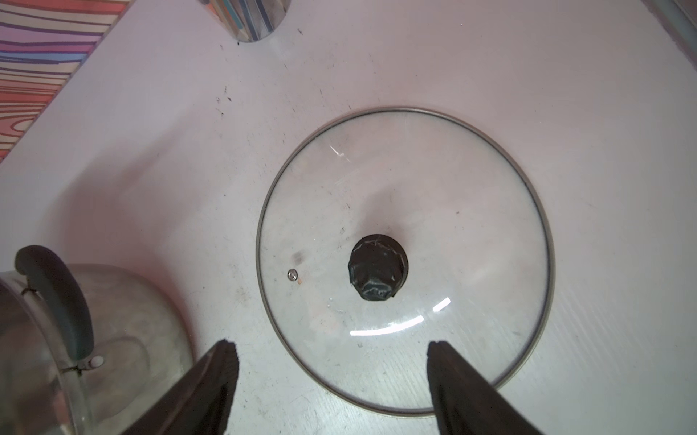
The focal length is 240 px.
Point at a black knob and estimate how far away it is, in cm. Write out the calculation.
Pixel: (378, 265)
Opposite edges: (348, 267), (407, 267)
Apparent span = 407 - 348 = 59 px
Physical span ≈ 4.1 cm
Depth = focal length * physical span / apparent span = 240 * 4.1 / 59 = 16.7 cm
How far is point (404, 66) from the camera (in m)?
0.217
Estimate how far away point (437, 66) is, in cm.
21.0
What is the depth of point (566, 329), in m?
0.179
